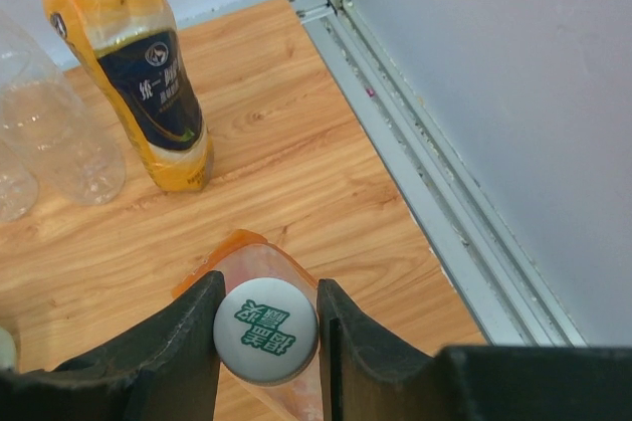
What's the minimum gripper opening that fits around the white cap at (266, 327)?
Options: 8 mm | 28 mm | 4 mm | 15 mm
28 mm
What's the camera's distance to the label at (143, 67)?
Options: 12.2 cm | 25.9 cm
25.9 cm
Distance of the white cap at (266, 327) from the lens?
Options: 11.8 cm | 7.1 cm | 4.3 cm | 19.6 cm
11.8 cm
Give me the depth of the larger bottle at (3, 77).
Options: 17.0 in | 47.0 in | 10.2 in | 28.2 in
10.2 in
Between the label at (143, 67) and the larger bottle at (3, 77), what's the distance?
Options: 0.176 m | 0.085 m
0.085 m
